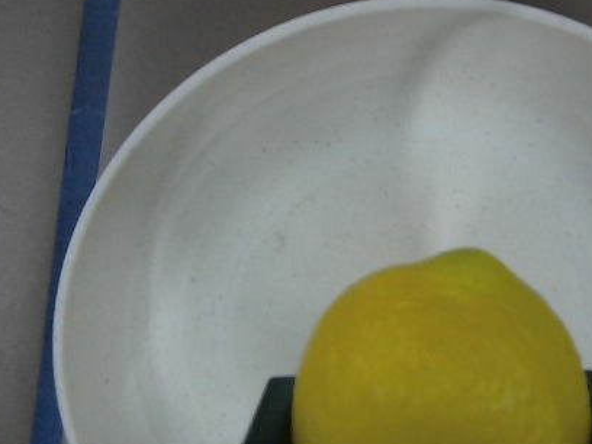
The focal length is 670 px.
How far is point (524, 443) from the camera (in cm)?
13.4
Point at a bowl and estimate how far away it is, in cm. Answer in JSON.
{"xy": [375, 134], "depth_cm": 18.9}
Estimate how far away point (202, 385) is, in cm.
20.3
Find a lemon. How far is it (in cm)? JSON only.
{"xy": [440, 389], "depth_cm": 13.8}
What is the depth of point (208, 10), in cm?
18.9
